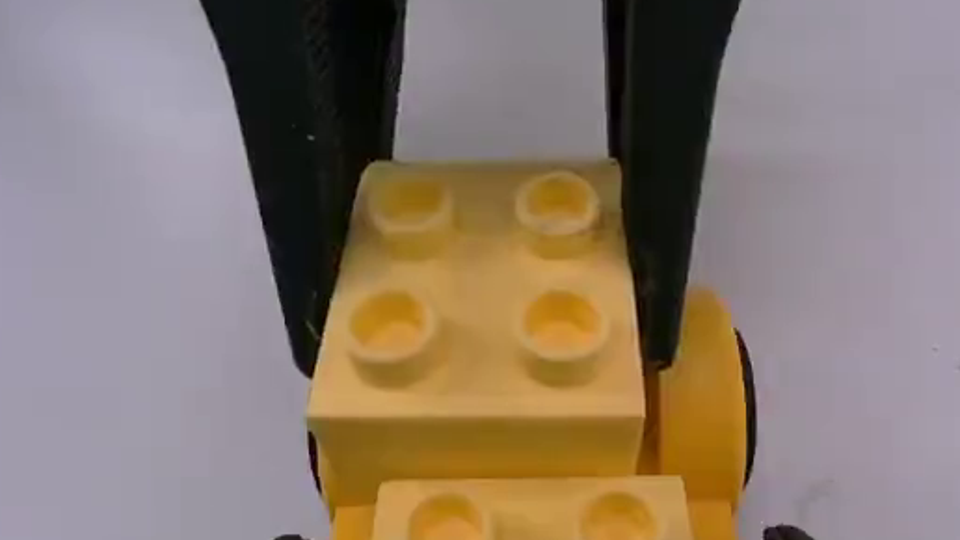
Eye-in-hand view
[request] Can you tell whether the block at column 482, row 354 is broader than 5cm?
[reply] no
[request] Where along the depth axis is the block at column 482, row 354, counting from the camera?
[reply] About 7.4cm from the camera.
